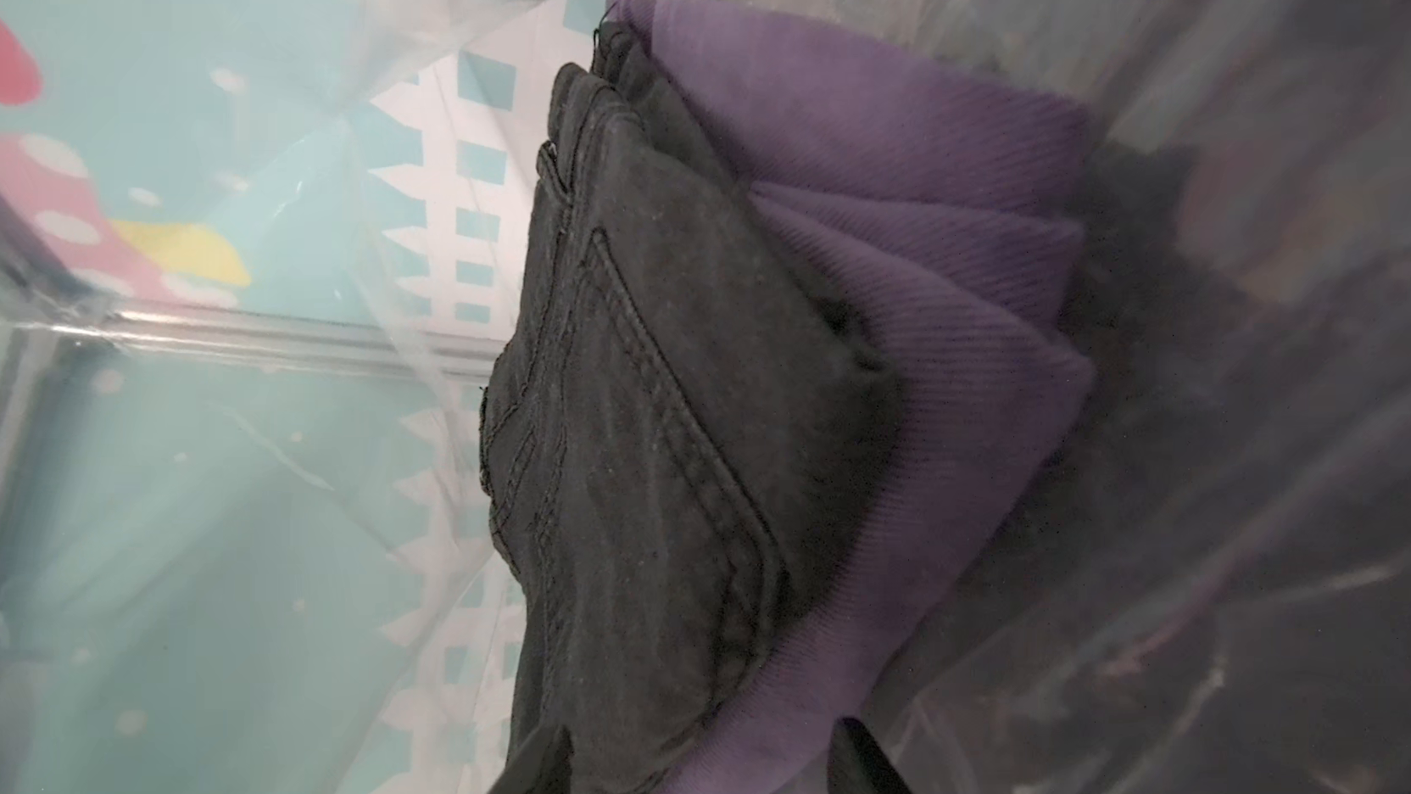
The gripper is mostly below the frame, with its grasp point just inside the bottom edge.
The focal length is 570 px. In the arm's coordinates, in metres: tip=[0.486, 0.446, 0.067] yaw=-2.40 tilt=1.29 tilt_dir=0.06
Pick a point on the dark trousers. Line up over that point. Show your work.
Dark trousers: at (691, 414)
Going straight down, the gripper lands at: (932, 739)
Error right in the image ≈ -0.003 m
Error up in the image ≈ 0.058 m
Image right, in the arm's axes = (cos(yaw), sin(yaw)) = (cos(-2.40), sin(-2.40)) = (-0.737, -0.675)
Image up, in the arm's axes = (-sin(yaw), cos(yaw)) = (0.675, -0.737)
Move = error right × image right + error up × image up = -0.003 × (-0.737, -0.675) + 0.058 × (0.675, -0.737) = (0.041, -0.041) m
Target = tip + move = (0.486, 0.446) + (0.041, -0.041) = (0.527, 0.405) m
Length of the move = √(0.041² + (-0.041)²) = 0.058 m
Lined up before the move (within 0.02 m)? 0.058 ≥ 0.02, so no
